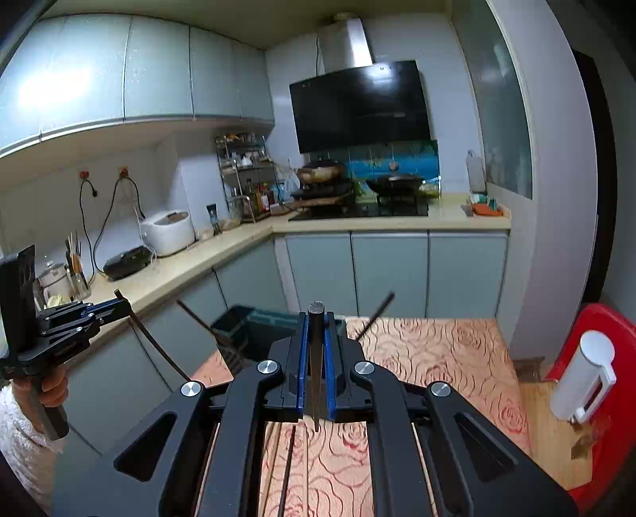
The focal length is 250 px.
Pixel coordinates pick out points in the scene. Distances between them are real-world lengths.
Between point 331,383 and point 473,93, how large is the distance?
170.5cm

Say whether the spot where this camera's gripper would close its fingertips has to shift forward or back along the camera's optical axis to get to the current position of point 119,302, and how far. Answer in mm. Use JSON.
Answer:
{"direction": "forward", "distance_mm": 62}

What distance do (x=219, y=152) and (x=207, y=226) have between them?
489 mm

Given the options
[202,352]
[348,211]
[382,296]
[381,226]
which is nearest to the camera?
[202,352]

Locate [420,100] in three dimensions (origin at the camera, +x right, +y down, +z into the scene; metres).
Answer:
(0.604, -0.925, 1.093)

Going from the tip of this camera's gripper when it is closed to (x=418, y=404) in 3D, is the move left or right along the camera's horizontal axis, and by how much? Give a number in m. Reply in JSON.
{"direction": "right", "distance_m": 0.031}

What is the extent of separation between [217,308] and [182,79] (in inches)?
46.31

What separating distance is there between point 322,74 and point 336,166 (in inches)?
28.84

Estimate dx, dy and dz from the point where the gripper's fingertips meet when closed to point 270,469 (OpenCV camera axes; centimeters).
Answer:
(-6.7, 26.7, 12.6)

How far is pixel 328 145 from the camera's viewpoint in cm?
143.7

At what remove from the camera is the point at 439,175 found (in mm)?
1329

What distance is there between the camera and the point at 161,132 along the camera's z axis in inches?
39.34

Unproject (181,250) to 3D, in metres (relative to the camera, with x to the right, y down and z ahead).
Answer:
(-0.697, -0.053, 1.136)

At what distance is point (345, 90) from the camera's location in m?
1.235

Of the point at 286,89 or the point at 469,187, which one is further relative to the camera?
the point at 286,89

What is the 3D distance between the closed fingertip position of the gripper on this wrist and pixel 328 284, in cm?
118.4

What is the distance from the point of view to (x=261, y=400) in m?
0.063

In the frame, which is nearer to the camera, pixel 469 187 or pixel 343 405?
pixel 343 405

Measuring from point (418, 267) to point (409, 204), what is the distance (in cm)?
39.6

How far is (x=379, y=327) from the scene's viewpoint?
1.781ft

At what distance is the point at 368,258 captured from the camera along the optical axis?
115.2 cm

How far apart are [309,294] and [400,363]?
98.9 centimetres

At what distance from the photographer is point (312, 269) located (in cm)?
131.0

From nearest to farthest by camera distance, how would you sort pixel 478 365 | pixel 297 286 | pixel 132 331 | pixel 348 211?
1. pixel 478 365
2. pixel 132 331
3. pixel 348 211
4. pixel 297 286

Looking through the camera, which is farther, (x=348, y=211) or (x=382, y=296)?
(x=348, y=211)

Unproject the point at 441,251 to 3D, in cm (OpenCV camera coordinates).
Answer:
(55.8, -4.1, 98.4)

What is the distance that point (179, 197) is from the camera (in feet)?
4.051
